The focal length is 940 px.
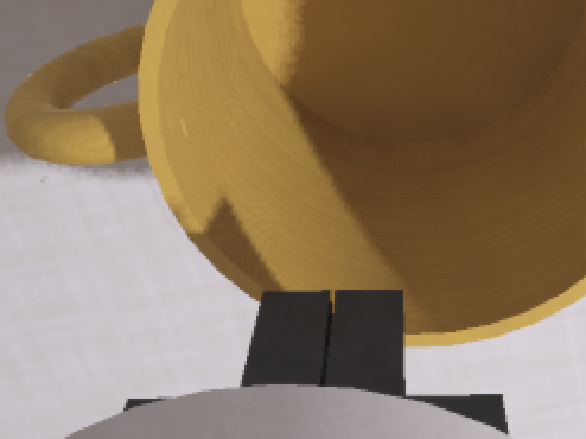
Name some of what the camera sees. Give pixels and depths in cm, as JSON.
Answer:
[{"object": "mug", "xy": [402, 70], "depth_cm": 22.5}]

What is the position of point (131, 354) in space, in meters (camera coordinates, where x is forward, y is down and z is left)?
(0.282, 0.040, 0.047)

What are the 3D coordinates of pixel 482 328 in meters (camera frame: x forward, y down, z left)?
(0.163, 0.019, -0.034)

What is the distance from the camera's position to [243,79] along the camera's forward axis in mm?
208

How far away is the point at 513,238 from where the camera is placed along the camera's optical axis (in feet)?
0.596

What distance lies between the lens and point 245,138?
7.64 inches

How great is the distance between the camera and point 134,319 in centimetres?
27.6

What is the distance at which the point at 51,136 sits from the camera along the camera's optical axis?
6.54 inches

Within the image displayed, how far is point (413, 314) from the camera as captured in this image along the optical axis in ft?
0.558

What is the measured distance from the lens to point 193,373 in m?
0.284

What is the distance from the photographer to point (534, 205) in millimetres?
186
